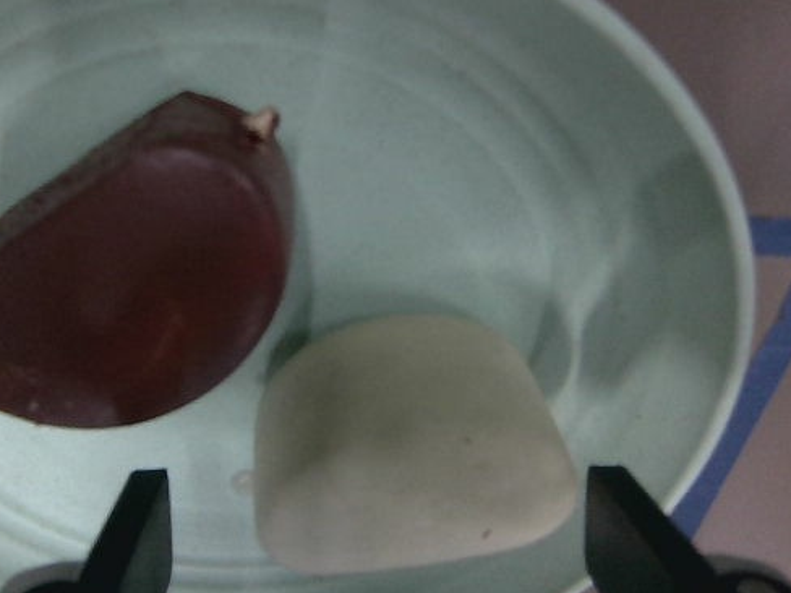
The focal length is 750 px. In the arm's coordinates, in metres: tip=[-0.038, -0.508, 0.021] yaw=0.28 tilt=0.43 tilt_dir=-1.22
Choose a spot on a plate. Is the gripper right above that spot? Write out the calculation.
Plate: pixel (508, 167)
Spot straight below the gripper: (373, 492)
Gap right in the image ~ 0.026 m
Gap up in the image ~ 0.068 m
Image right, in the arm's axes = (cos(yaw), sin(yaw)) = (cos(0.28), sin(0.28)) = (0.961, 0.276)
Image up, in the arm's axes = (-sin(yaw), cos(yaw)) = (-0.276, 0.961)
Move = gap right * image right + gap up * image up = 0.026 * (0.961, 0.276) + 0.068 * (-0.276, 0.961) = (0.006, 0.073) m
New position = tip + move = (-0.038, -0.508) + (0.006, 0.073) = (-0.032, -0.435) m
Distance to move = sqrt(0.006**2 + 0.073**2) = 0.073 m
Lined up (within 0.02 m)? 0.073 >= 0.02, so no
